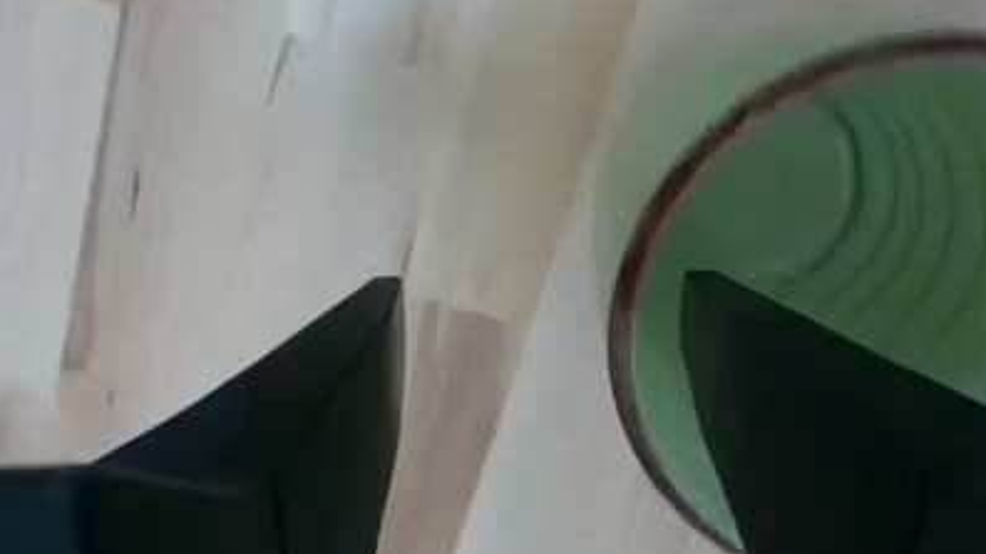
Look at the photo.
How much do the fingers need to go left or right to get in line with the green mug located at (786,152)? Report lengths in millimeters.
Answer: Right: 69 millimeters.
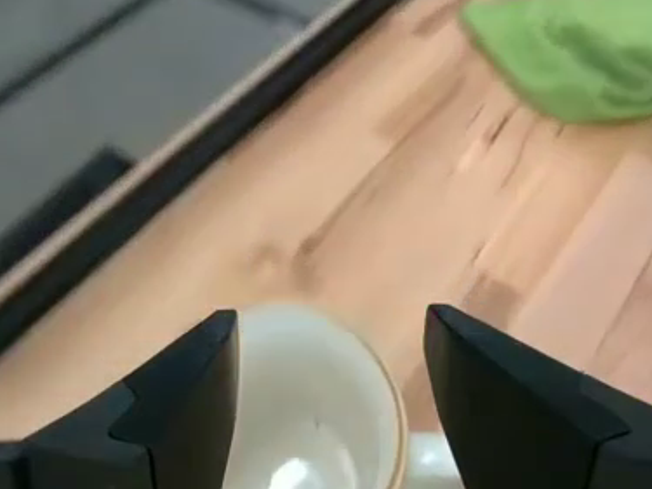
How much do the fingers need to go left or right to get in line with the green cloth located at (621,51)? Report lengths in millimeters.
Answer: Right: 221 millimeters.
